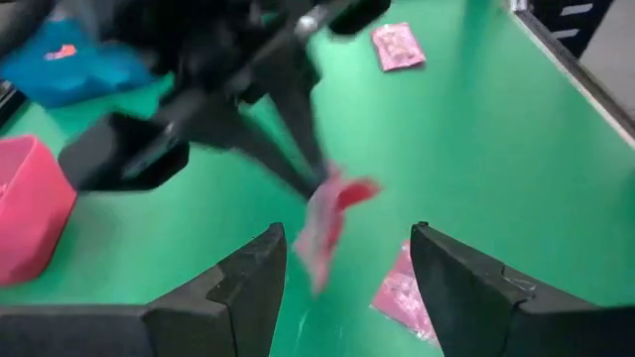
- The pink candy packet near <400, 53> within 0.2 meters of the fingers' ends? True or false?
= False
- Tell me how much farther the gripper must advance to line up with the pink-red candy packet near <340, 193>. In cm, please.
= 5.0
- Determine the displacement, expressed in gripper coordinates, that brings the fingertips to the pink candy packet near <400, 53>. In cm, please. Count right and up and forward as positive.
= (9.2, 7.0, 34.9)
